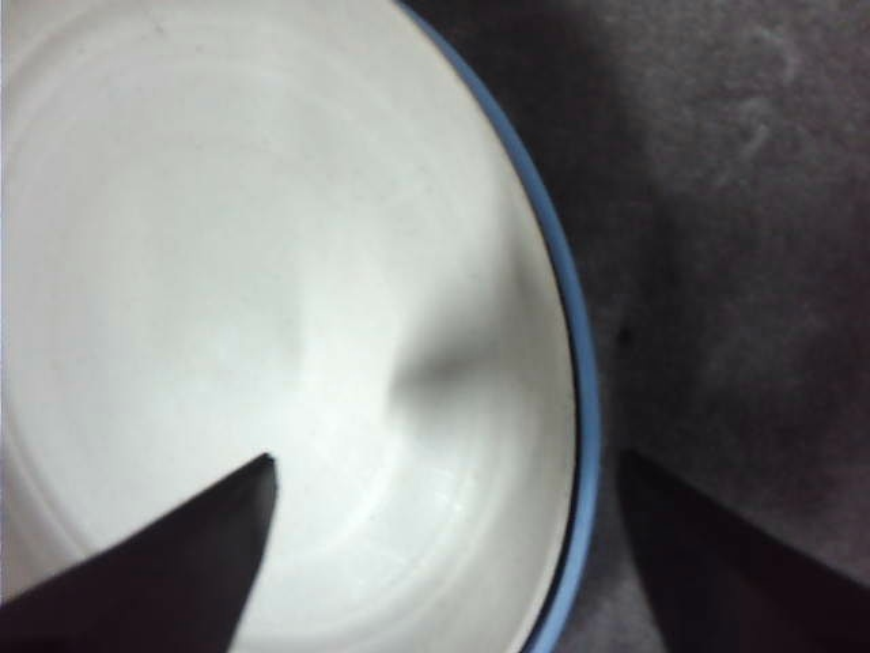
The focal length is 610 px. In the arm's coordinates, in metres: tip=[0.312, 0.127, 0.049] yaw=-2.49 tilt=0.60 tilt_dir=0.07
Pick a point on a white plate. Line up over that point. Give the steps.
White plate: pixel (273, 244)
Going straight down, the gripper lands at: (483, 454)
Offset right in the picture ≈ -0.059 m
Offset up in the picture ≈ 0.048 m
Picture right, in the arm's axes = (cos(yaw), sin(yaw)) = (cos(-2.49), sin(-2.49)) = (-0.795, -0.606)
Picture up, in the arm's axes = (-sin(yaw), cos(yaw)) = (0.606, -0.795)
Move = offset right × picture right + offset up × picture up = -0.059 × (-0.795, -0.606) + 0.048 × (0.606, -0.795) = (0.076, -0.002) m
Goal = tip + move = (0.312, 0.127) + (0.076, -0.002) = (0.388, 0.125) m
Distance to move = √(0.076² + (-0.002)²) = 0.076 m
Already lined up (within 0.02 m)? 0.076 ≥ 0.02, so no
